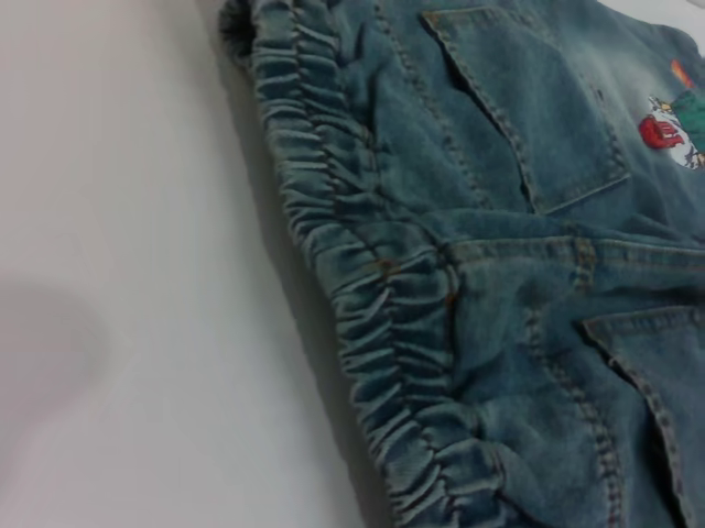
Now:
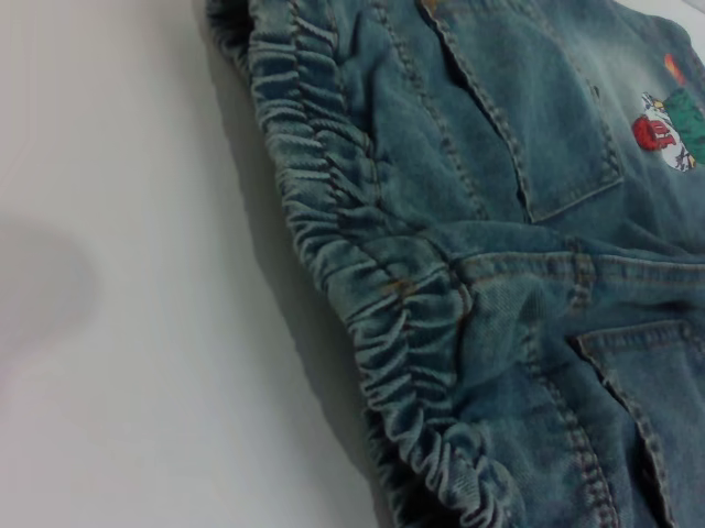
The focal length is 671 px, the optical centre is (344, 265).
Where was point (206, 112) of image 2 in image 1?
[217, 114]
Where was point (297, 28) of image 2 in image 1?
[298, 34]
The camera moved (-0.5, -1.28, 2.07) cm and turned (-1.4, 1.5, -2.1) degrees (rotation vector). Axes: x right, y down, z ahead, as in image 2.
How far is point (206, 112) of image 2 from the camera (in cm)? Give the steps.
Same point in image 1: (217, 114)
Lens distortion: small
With the camera's turn undone = (217, 114) rotated by (1.4, -1.5, 2.1) degrees = (204, 91)
Disparity in y = 91 - 112 = -21 px
Pixels from centre = 91 - 265 = -174 px
Depth = (focal length * move down - pixels from centre * move ahead) / disparity = (671 * (-1.28) - (-174) * 2.07) / (-21) = (-858.88 - (-360.18)) / (-21) = -498.7 / (-21) = 23.7 cm
